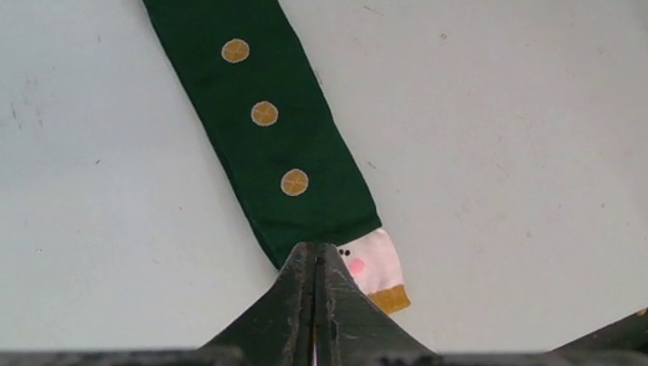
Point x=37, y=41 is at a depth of 318 mm.
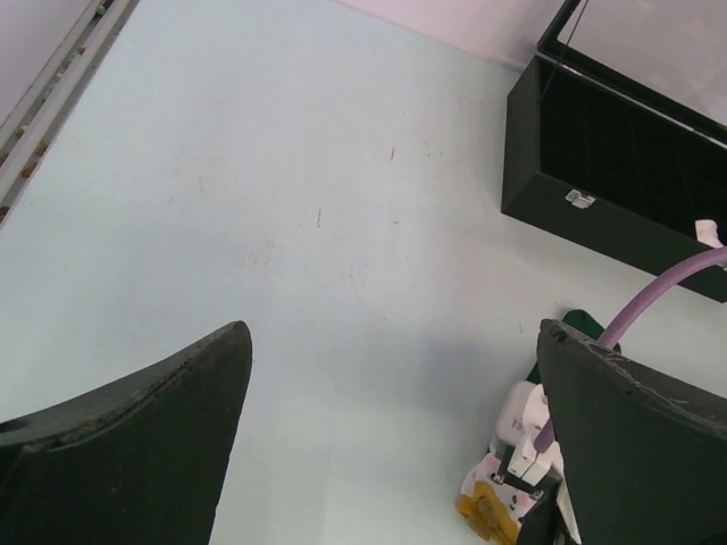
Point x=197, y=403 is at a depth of 112 mm.
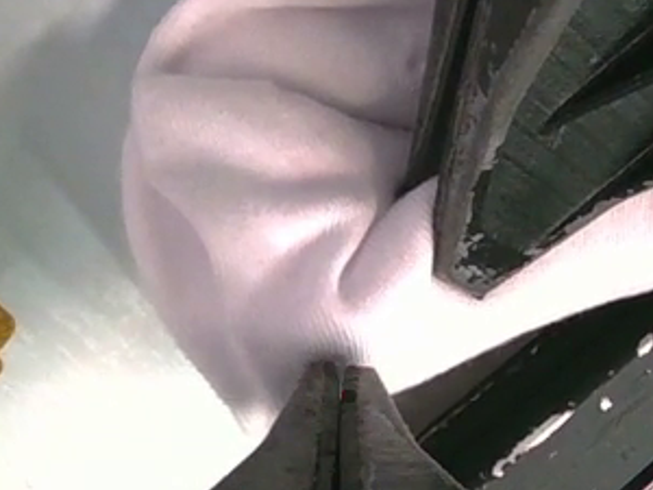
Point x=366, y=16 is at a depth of 149 mm.
